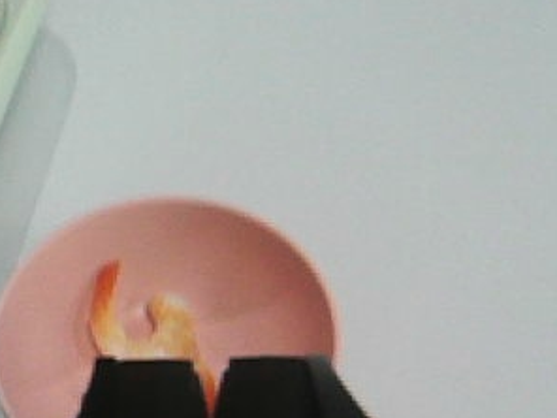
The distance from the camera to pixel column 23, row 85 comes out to 20.4 inches.
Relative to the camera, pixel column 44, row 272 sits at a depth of 14.9 inches.
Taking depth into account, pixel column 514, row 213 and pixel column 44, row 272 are 9.6 inches apart.
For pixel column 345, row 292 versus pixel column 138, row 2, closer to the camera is pixel column 345, row 292.
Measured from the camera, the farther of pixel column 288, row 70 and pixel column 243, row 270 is pixel column 288, row 70.
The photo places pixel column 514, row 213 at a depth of 19.1 inches.
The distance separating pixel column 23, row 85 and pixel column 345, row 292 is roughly 8.7 inches.
